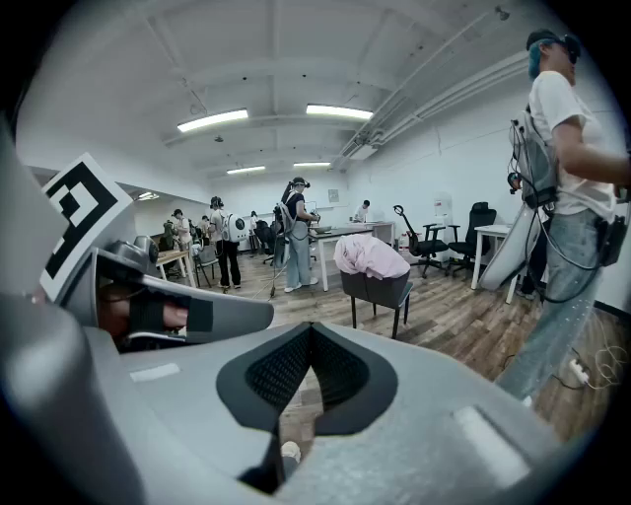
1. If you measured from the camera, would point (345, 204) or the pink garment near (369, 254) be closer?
The pink garment near (369, 254)
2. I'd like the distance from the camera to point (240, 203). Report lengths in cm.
508.9cm
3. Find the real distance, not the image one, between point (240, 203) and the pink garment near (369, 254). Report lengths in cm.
565.6cm
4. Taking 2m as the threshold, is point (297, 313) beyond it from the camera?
Nope
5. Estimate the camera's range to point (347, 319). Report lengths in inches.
51.4in
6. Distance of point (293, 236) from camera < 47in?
Nope
